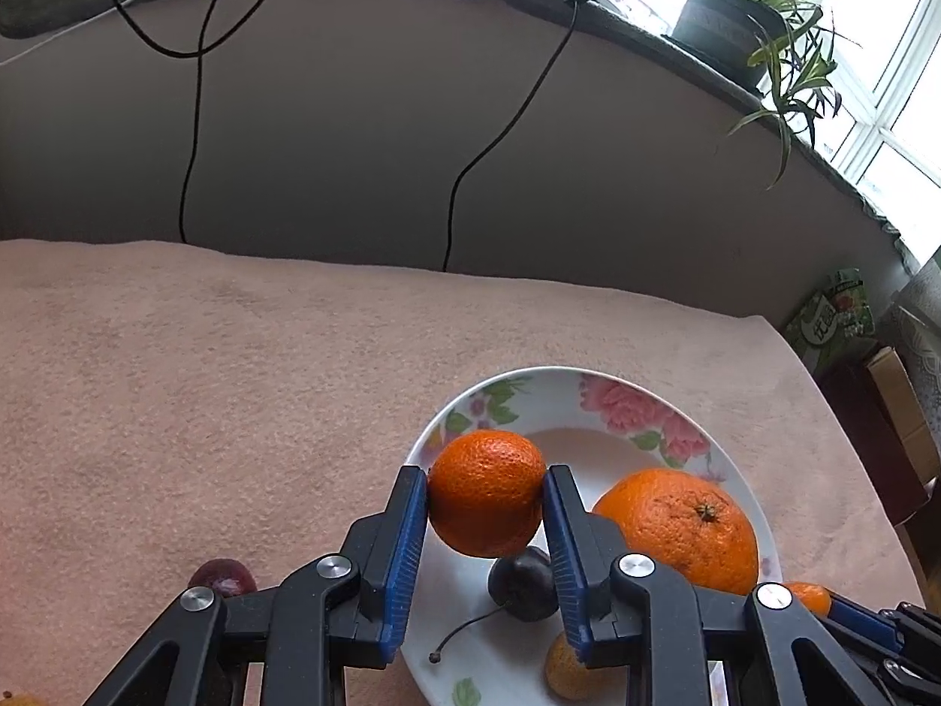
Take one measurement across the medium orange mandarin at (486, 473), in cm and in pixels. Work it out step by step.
Actual size ≈ 3.6 cm
Endpoints: (479, 557), (490, 429)
Apparent size = √((490 - 479)² + (557 - 429)²) = 128 px
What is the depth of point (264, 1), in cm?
22.0
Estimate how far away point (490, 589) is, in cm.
14.7
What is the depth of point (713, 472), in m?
0.205
